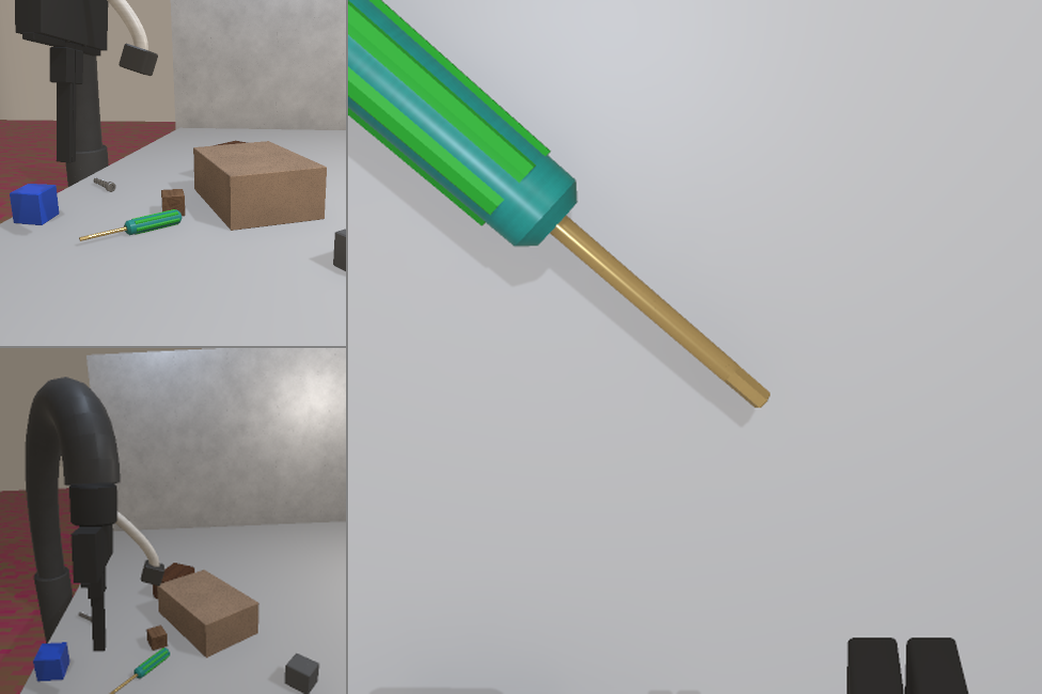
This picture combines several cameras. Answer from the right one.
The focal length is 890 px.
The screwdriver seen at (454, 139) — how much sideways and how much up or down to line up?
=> Adjust 7.5 cm left and 6.2 cm up.
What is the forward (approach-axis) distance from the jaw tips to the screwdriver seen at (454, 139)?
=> Approximately 7.2 cm.
